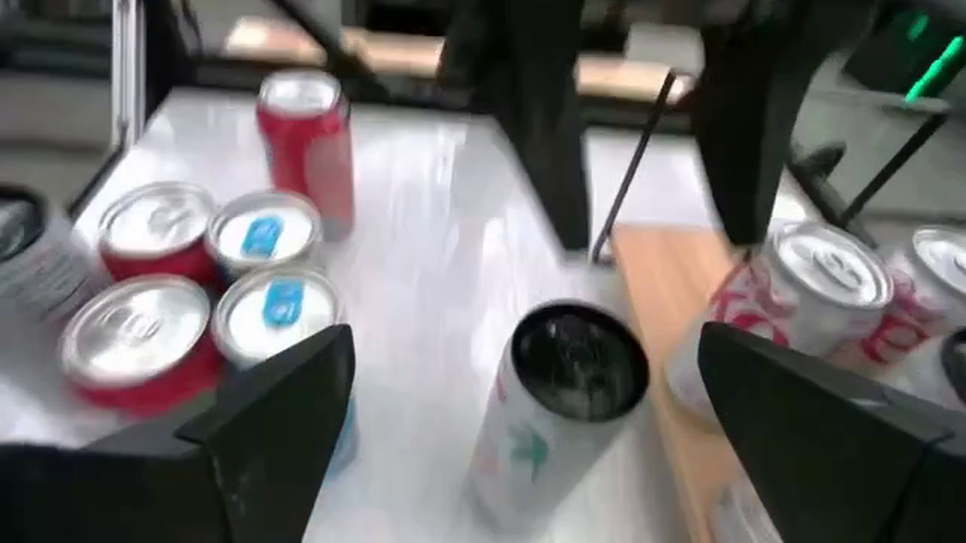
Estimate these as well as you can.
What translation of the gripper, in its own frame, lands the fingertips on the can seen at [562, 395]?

right 0.8 inches, down 1.9 inches, forward 2.0 inches

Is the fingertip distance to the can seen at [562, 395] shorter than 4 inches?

yes

